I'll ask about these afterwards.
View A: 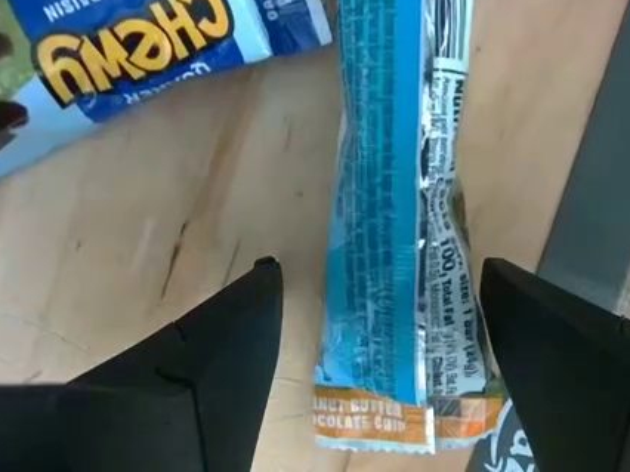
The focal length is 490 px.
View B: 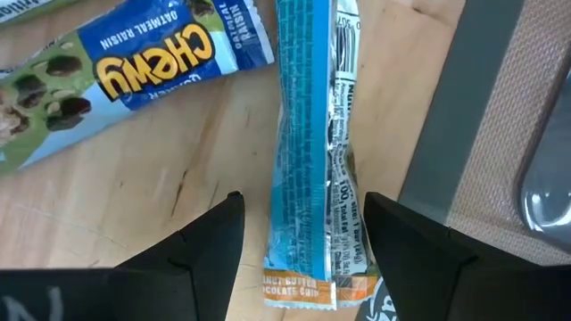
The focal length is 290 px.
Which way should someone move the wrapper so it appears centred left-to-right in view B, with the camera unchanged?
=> right
